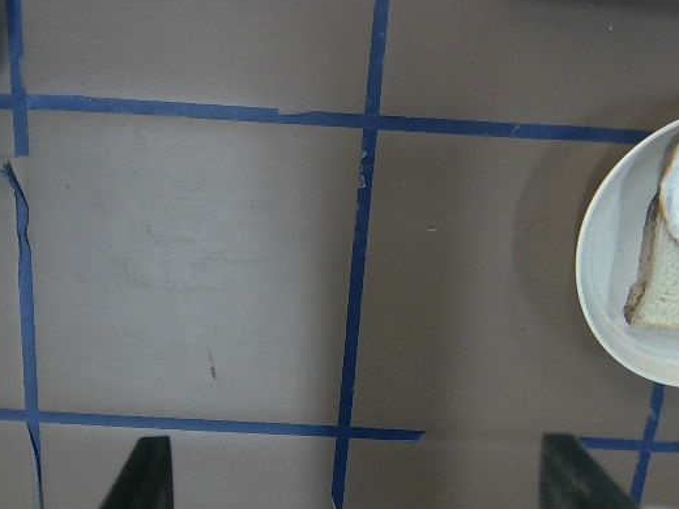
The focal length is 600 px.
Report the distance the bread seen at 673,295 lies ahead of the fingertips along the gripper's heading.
Roughly 26.5cm
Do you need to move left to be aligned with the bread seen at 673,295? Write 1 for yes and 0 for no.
0
